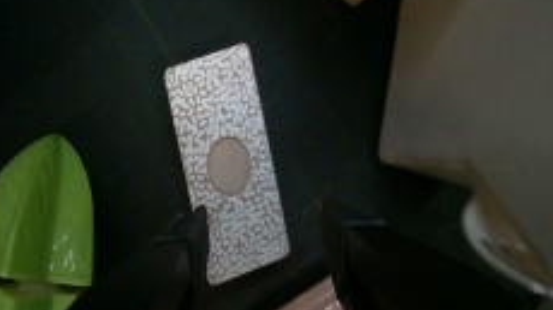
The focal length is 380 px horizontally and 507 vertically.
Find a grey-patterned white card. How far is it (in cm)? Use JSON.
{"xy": [227, 169], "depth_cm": 15.4}
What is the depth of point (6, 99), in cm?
16.6
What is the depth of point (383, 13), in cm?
18.7
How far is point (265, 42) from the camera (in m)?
0.180
